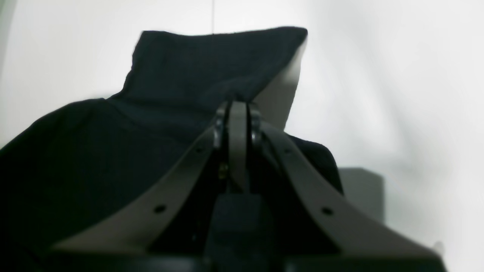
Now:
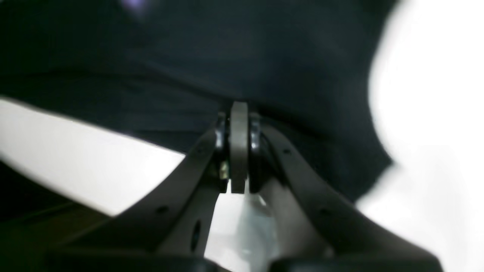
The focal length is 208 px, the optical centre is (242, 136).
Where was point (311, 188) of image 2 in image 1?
on the gripper
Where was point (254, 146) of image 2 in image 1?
moved
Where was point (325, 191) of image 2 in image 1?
on the gripper
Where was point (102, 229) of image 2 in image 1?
on the gripper
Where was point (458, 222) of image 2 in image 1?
out of view
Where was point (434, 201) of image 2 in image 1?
out of view
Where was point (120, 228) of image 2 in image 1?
on the gripper
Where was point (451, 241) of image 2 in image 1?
out of view
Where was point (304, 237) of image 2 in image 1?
on the gripper
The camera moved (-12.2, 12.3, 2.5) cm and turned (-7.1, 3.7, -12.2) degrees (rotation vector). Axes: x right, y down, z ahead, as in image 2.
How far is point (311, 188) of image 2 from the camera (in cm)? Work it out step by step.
Match in image 1: it moves with the camera, so can't triangulate
Depth ≈ 6.5 cm
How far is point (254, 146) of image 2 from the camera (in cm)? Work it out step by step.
Match in image 1: it moved, so can't triangulate
Depth ≈ 9.4 cm
